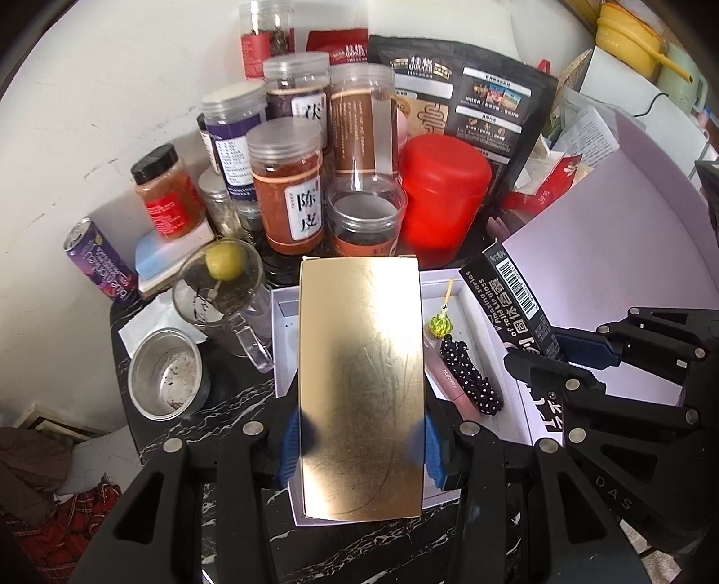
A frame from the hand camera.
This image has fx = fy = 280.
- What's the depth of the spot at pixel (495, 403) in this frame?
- 24.3 centimeters, roughly.
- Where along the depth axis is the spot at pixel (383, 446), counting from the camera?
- That's 8.5 centimeters.
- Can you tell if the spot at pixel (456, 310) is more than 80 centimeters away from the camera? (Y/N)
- N
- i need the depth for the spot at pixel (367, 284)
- Close to 9.7 centimeters.
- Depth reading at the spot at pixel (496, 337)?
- Roughly 26.1 centimeters.
